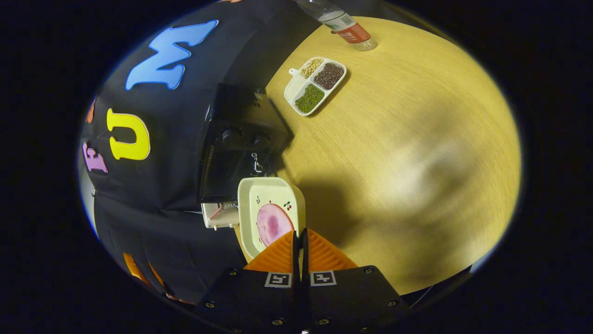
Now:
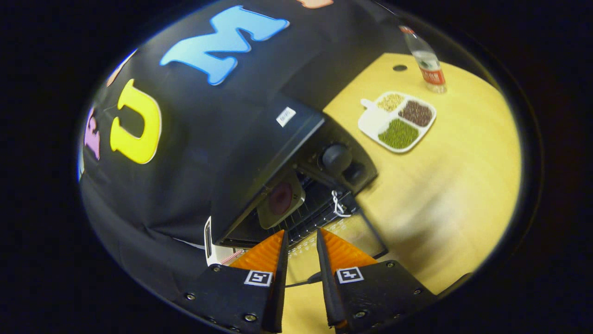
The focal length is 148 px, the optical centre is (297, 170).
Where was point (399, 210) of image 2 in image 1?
[305, 166]
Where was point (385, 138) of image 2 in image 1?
[300, 103]
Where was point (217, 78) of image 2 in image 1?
[174, 83]
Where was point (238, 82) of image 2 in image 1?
[190, 82]
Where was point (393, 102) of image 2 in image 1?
[312, 68]
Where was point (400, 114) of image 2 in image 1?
[315, 79]
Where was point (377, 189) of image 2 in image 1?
[293, 147]
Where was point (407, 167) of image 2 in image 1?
[313, 128]
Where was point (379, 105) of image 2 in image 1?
[302, 72]
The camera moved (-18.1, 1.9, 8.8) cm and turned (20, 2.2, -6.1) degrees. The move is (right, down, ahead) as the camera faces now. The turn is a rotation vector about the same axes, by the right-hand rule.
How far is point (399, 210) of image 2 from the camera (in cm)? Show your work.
Same point in image 1: (305, 166)
Lens distortion: too large to triangulate
Estimated depth ≈ 21.0 cm
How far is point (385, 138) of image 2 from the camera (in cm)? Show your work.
Same point in image 1: (300, 103)
Lens distortion: too large to triangulate
Estimated depth ≈ 26.5 cm
